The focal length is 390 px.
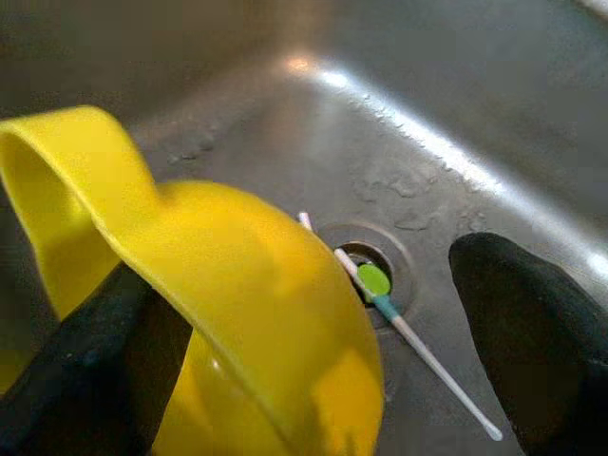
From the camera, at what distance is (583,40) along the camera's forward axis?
218 mm

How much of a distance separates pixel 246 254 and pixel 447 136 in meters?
0.28

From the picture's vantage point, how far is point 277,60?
1.035 feet

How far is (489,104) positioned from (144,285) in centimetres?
27.8

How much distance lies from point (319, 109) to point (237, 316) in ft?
0.95

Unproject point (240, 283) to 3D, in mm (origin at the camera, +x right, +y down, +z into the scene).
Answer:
(-12, 11, 69)

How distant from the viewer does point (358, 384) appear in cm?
8.2

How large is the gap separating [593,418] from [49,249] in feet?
0.38

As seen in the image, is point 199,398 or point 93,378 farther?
point 199,398

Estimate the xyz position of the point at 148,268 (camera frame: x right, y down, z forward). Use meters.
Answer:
(-0.025, 0.007, 0.061)

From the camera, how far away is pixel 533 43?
9.19 inches

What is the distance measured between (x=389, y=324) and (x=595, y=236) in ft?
0.56

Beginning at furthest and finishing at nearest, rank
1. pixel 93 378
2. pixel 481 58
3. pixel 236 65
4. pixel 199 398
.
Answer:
1. pixel 236 65
2. pixel 481 58
3. pixel 199 398
4. pixel 93 378

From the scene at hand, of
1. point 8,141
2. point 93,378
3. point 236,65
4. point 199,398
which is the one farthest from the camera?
point 236,65

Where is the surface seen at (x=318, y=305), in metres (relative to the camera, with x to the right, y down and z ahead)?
(0.003, 0.018, 0.084)

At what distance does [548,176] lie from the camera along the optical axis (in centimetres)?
27.9

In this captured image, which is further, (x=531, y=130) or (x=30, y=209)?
(x=531, y=130)

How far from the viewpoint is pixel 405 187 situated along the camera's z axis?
0.31 metres

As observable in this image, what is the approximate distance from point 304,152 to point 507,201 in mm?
169

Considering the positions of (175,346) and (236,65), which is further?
(236,65)

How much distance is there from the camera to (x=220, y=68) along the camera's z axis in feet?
0.96

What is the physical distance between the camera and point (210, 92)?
297 mm

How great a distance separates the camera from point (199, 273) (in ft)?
0.21
